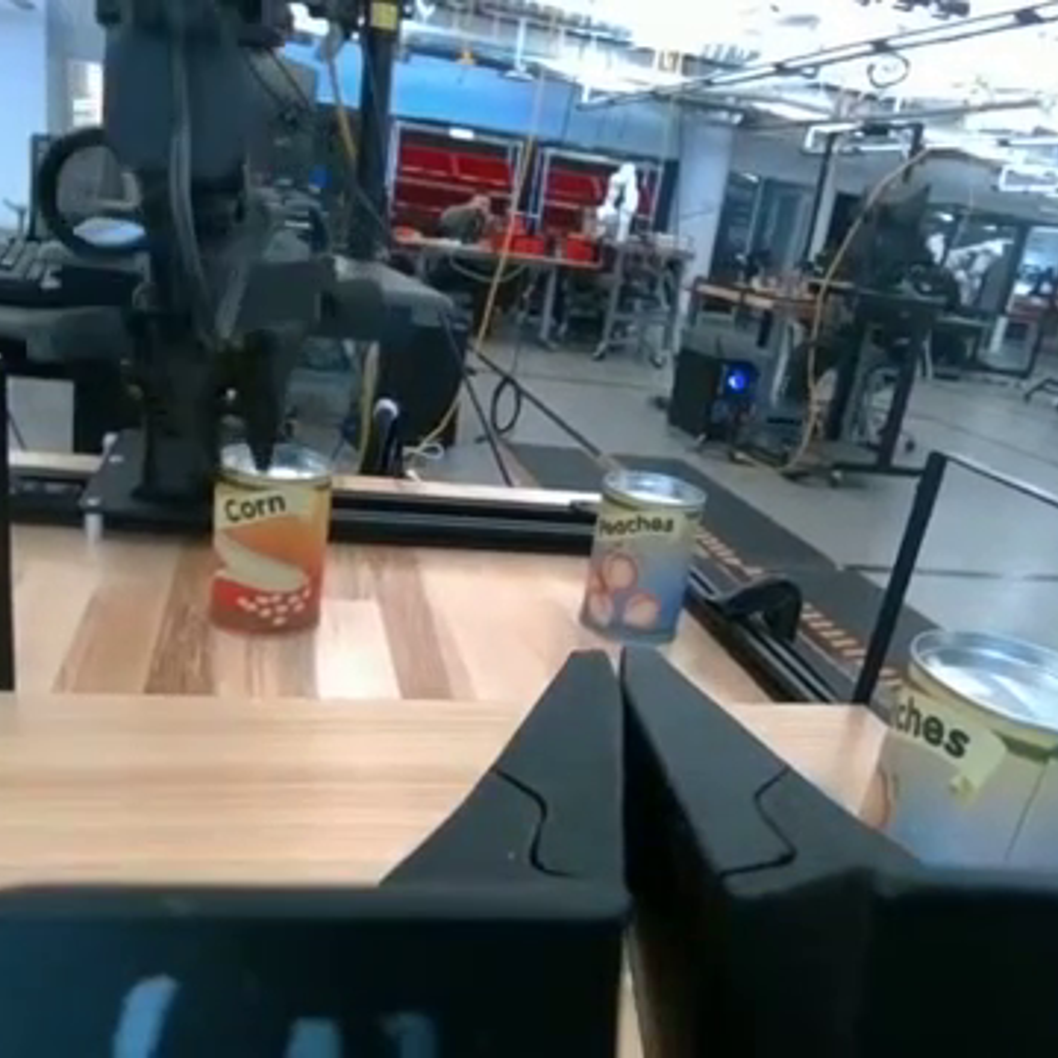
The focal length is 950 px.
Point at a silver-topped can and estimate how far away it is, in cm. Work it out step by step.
Pixel: (636, 562)
Edge pixels: (594, 549), (690, 566)
Span in pixels = sqrt((690 - 594)**2 + (566 - 549)**2) = 97 px
Actual span ~ 6.5 cm
Distance = focal length * actual span / span in pixels = 950 * 6.5 / 97 = 63.7 cm
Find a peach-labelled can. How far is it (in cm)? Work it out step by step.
Pixel: (271, 501)
Edge pixels: (266, 629), (275, 450)
Span in pixels = sqrt((275 - 266)**2 + (629 - 450)**2) = 179 px
Actual span ~ 10.8 cm
Distance = focal length * actual span / span in pixels = 950 * 10.8 / 179 = 57.3 cm
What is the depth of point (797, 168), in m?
4.707
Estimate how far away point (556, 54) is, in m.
4.469
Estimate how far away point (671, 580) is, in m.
0.639
